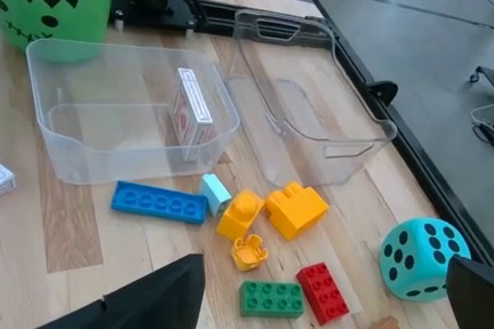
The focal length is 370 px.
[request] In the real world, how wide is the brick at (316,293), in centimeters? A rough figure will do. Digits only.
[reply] 4
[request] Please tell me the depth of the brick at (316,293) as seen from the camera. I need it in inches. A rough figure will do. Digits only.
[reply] 16
